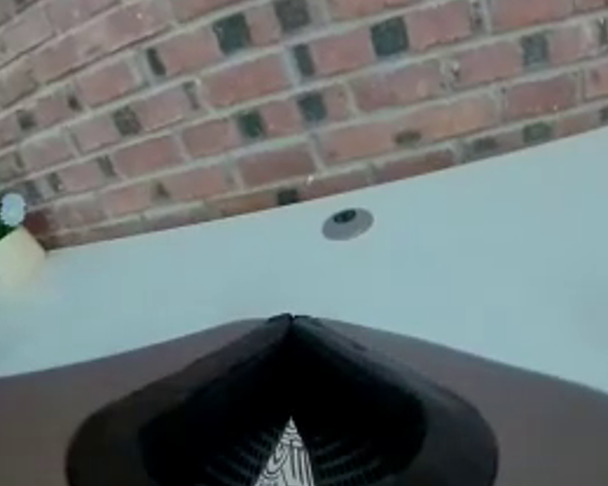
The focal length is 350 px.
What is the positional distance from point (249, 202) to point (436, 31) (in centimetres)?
33.6

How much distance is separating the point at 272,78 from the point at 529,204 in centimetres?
31.9

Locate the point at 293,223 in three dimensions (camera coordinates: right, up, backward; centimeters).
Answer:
(-1.3, 2.4, -43.3)

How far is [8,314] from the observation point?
0.449m

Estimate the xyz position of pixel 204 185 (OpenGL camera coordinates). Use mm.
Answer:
(-143, 79, -493)

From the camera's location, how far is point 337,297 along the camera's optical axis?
316 millimetres

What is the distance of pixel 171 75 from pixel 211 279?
25.7 cm

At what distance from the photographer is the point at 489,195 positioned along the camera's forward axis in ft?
1.158

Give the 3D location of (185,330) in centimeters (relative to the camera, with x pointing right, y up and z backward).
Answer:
(-11.2, -8.7, -34.0)

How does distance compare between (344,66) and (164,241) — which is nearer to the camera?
(344,66)

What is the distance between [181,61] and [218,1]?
0.091 m

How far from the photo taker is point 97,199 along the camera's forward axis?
529mm

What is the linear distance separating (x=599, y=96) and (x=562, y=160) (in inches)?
5.35

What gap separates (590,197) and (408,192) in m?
0.195

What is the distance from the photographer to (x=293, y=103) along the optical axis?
410 mm

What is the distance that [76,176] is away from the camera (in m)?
0.505

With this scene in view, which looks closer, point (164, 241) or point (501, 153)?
point (501, 153)

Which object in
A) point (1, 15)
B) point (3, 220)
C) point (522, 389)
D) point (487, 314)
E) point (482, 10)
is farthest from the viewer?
point (3, 220)

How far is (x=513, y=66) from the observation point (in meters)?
0.357

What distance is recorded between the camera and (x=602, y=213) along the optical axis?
272mm

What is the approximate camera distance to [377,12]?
1.099 ft

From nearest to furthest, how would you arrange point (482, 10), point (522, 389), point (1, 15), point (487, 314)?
1. point (522, 389)
2. point (487, 314)
3. point (482, 10)
4. point (1, 15)
